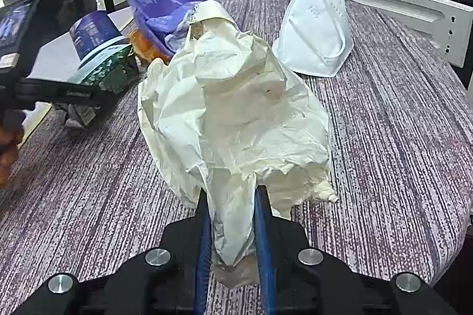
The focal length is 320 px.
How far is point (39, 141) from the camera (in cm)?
33.2
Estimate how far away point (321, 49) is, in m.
0.358
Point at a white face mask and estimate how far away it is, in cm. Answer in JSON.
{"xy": [313, 37], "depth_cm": 35.6}
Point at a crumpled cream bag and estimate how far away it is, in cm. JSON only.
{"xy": [233, 104], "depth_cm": 13.5}
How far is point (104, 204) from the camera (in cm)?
24.8
